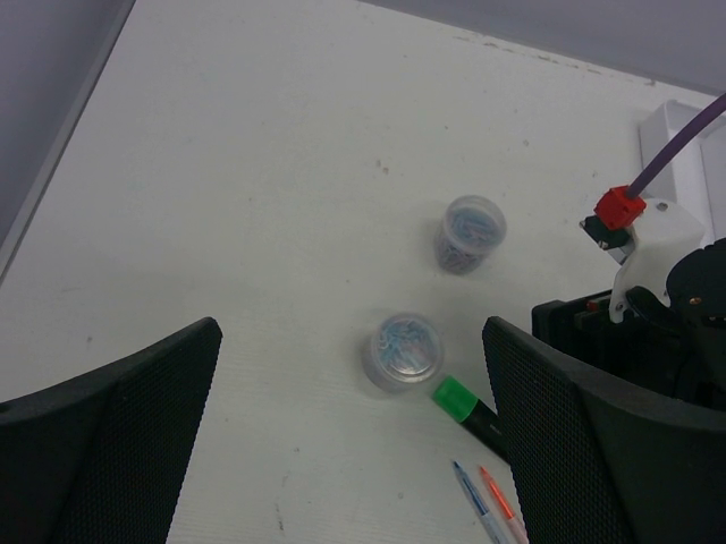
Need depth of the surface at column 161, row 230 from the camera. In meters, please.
0.402 meters
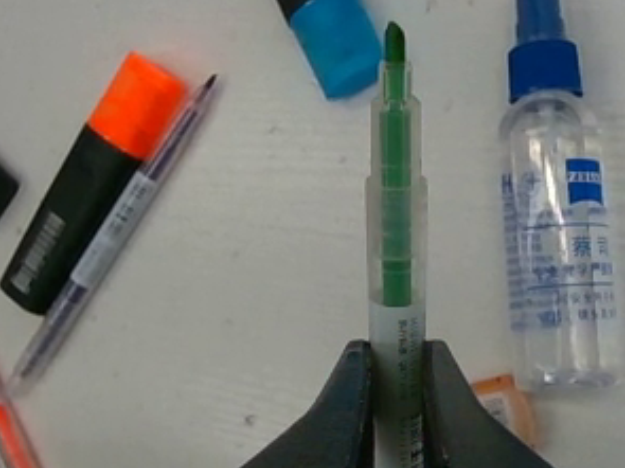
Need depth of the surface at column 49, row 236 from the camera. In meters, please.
0.322 meters
